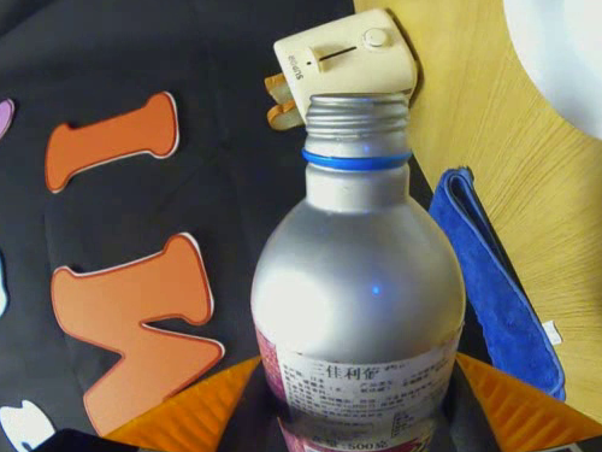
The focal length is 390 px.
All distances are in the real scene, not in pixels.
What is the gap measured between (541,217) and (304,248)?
0.789 feet

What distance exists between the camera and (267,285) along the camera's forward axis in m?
0.101

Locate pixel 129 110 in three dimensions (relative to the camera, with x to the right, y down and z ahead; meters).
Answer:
(-0.302, -0.217, 0.591)

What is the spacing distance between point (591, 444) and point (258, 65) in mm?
616

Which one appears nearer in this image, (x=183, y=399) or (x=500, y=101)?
(x=183, y=399)

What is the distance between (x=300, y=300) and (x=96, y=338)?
570 mm

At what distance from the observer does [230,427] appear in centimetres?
9.6

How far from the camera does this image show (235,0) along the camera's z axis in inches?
20.54

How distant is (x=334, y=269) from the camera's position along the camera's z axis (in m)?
0.090

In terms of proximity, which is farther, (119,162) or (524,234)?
(119,162)

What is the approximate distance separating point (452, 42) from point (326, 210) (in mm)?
292

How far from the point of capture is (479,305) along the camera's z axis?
422mm

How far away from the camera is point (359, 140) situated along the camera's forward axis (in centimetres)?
8.6

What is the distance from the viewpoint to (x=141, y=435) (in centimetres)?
8.7

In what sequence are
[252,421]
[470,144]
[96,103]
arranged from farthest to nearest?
[96,103] → [470,144] → [252,421]

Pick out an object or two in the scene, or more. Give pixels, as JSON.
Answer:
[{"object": "silver water bottle", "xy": [360, 292]}]

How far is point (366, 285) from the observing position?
87 millimetres

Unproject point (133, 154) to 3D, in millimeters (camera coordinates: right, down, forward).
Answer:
(-292, -132, 608)
